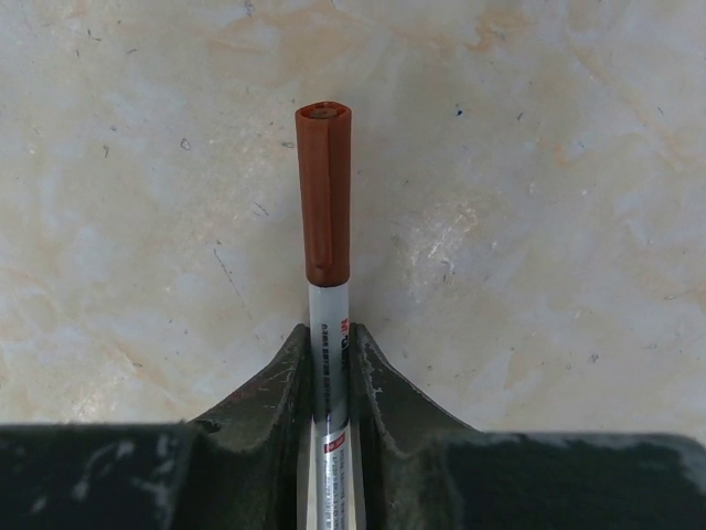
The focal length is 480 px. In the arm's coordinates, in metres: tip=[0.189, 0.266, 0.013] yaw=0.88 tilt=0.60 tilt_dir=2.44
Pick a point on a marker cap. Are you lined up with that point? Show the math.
Marker cap: pixel (321, 118)
Spot straight below the gripper: (334, 330)
Offset right in the picture ≈ -0.002 m
Offset up in the picture ≈ 0.063 m
Picture right, in the arm's axes = (cos(yaw), sin(yaw)) = (cos(0.88), sin(0.88)) = (0.637, 0.771)
Picture up, in the arm's axes = (-sin(yaw), cos(yaw)) = (-0.771, 0.637)
Move = offset right × picture right + offset up × picture up = -0.002 × (0.637, 0.771) + 0.063 × (-0.771, 0.637) = (-0.050, 0.039) m
Target = tip + move = (0.189, 0.266) + (-0.050, 0.039) = (0.139, 0.305) m
Distance to move = √((-0.050)² + 0.039²) = 0.063 m
Lined up (within 0.02 m)? 0.063 ≥ 0.02, so no
